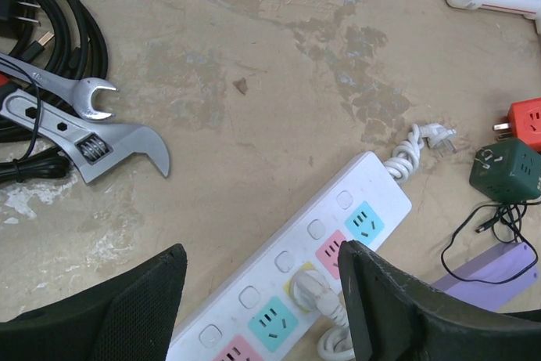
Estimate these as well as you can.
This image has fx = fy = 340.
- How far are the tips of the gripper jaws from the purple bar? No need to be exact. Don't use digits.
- Thirty-six centimetres
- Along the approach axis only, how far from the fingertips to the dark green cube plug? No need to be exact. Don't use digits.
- Nineteen centimetres
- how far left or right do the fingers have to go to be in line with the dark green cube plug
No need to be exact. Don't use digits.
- Right twenty-seven centimetres
